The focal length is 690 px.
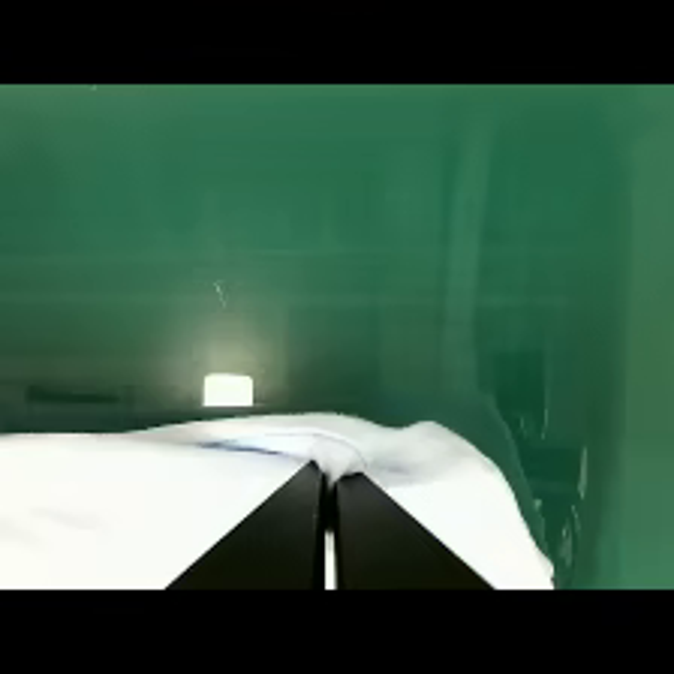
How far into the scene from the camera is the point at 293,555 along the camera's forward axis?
11.4 cm

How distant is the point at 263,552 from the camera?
4.51 inches

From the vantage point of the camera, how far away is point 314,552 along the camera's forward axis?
116mm

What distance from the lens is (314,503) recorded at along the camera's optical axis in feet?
0.44

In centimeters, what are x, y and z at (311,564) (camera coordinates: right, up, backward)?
(0.3, -3.1, -11.2)

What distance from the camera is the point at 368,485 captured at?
0.15 m

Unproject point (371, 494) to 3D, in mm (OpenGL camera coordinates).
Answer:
(16, -25, -143)

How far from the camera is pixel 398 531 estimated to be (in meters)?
0.12

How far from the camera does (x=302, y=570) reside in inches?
4.30

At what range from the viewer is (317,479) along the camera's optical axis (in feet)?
0.49

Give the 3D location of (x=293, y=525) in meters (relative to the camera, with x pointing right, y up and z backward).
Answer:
(0.000, -0.027, -0.125)

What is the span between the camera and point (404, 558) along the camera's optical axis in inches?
4.51
